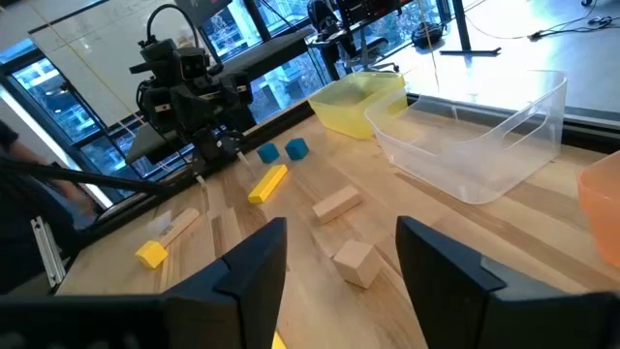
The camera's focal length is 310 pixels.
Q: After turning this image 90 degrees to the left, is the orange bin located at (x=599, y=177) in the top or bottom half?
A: Top
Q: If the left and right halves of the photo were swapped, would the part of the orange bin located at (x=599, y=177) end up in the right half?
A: No
